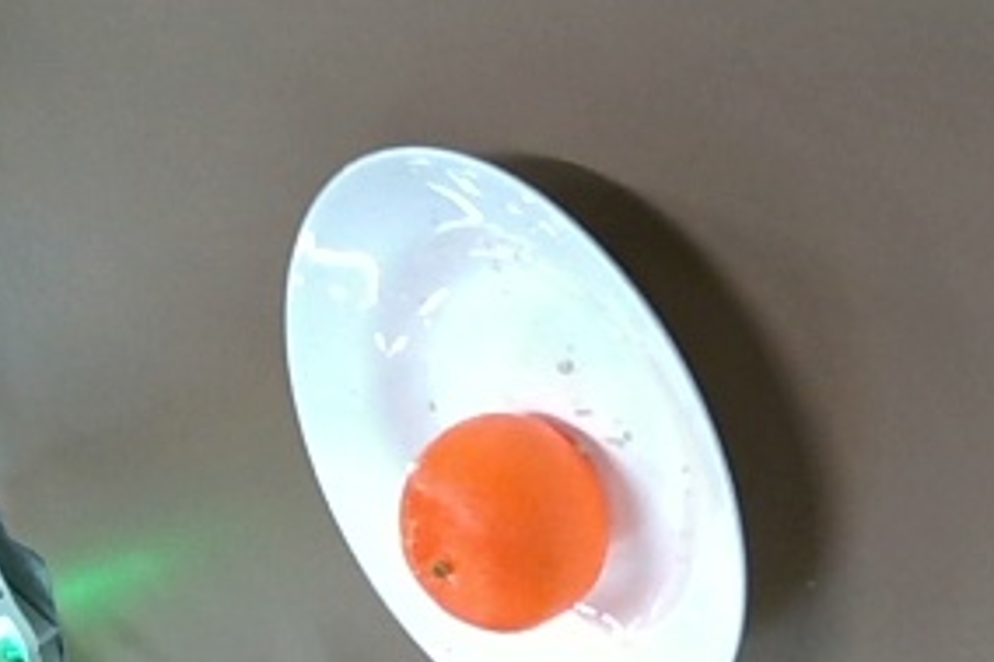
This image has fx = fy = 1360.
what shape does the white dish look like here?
oval
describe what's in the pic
A round orange fruit sits on a shiny white oval dish on a plain brownish surface, with part of a device giving off green light at the left edge.
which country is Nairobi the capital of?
Kenya
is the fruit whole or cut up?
whole
For a two-finger grasp, how wide is the orange at (505, 523)?
I'd say 2.8 in.
